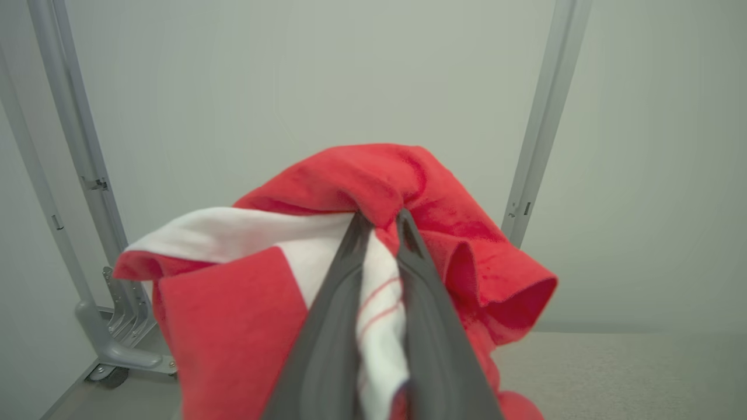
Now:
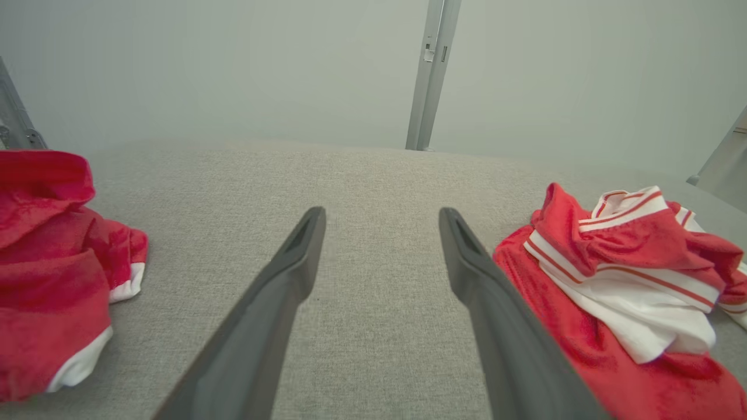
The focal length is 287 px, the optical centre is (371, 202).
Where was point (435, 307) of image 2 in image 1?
out of view
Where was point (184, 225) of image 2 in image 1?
out of view
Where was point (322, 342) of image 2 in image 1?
out of view
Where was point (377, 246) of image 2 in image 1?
out of view
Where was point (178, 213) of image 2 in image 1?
out of view
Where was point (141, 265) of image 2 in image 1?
out of view
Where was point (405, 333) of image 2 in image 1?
out of view
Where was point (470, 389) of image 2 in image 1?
out of view
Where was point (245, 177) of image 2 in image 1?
out of view
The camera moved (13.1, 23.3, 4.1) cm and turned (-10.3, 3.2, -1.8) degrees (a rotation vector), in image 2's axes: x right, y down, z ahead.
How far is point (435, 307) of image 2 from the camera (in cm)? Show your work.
Match in image 1: out of view, so can't triangulate
Depth by eye ≈ 20.7 cm
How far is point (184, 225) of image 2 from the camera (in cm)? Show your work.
Match in image 1: out of view, so can't triangulate
Depth by eye ≈ 24.9 cm
